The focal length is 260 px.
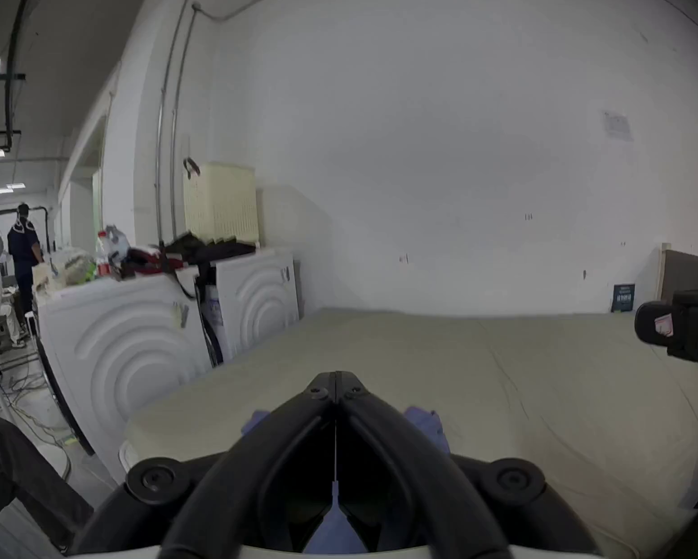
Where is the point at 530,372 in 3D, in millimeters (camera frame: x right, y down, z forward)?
(536, 279, 604)

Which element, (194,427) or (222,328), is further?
(222,328)

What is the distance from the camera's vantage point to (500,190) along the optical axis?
1.046 meters

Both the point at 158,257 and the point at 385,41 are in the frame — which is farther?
the point at 385,41

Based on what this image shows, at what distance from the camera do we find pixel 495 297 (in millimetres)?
1156

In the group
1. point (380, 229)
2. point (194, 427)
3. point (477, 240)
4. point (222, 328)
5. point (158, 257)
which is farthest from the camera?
point (380, 229)

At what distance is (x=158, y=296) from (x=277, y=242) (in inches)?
38.63

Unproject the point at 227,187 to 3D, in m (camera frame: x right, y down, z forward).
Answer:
(-0.643, -0.484, 1.189)

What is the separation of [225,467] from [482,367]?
0.805 meters

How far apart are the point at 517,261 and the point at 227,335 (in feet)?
4.457

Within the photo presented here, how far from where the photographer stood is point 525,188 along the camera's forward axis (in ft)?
3.261

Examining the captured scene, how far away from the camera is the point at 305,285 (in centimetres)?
156.5

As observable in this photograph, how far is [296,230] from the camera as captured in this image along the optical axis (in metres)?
1.512

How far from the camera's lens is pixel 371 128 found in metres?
1.212

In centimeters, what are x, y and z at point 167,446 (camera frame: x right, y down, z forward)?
(-39.1, 38.0, 39.0)

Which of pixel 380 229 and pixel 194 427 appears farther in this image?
pixel 380 229

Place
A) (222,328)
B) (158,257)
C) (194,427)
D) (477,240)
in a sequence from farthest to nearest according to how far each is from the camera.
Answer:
(477,240), (222,328), (158,257), (194,427)

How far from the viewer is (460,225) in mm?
1156

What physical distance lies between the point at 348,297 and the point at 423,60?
1.430 meters

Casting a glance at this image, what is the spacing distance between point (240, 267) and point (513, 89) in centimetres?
159.9

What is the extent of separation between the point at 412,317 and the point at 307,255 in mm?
723

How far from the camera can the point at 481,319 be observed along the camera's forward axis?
42.02 inches

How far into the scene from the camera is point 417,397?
599 mm
